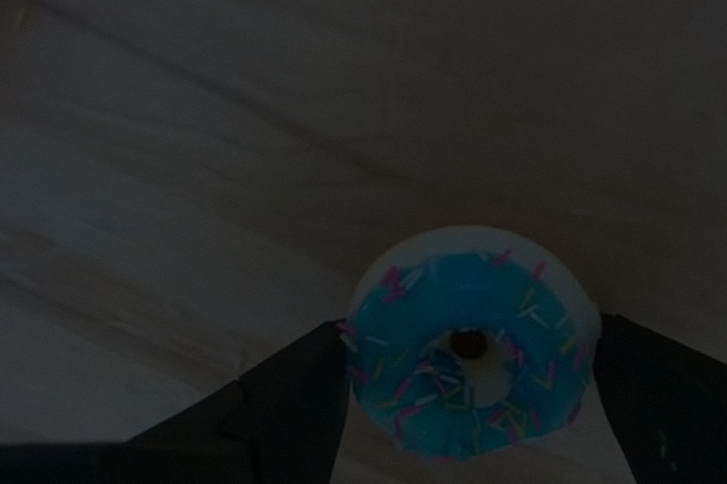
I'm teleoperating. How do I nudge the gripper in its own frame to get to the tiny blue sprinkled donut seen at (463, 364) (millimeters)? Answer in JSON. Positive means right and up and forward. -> {"right_mm": -1, "up_mm": -4, "forward_mm": -8}
